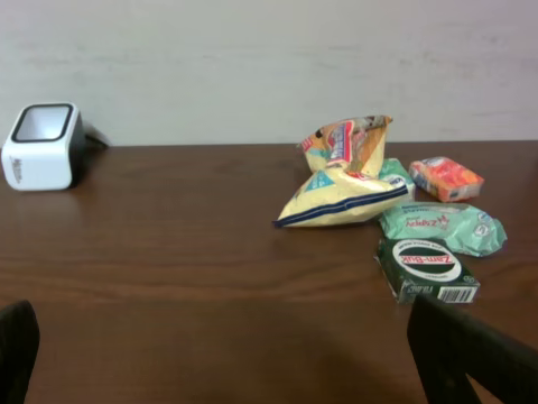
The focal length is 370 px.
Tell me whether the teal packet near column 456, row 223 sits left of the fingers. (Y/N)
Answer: N
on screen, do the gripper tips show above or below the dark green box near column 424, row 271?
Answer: The gripper tips appear below the dark green box near column 424, row 271 in the camera image.
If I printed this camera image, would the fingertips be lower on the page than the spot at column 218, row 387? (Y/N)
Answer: N.
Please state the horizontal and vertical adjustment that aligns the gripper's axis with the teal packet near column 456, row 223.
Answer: To center the teal packet near column 456, row 223 on the tool axis, the gripper moves 24 centimetres to the right and 10 centimetres down.
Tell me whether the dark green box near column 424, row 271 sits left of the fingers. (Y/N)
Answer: N
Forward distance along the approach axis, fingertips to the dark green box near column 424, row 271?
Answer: About 19 centimetres along the axis.
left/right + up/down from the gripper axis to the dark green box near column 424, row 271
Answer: Go 18 centimetres to the right and 11 centimetres down.
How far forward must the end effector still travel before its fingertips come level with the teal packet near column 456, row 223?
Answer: Estimated 25 centimetres.
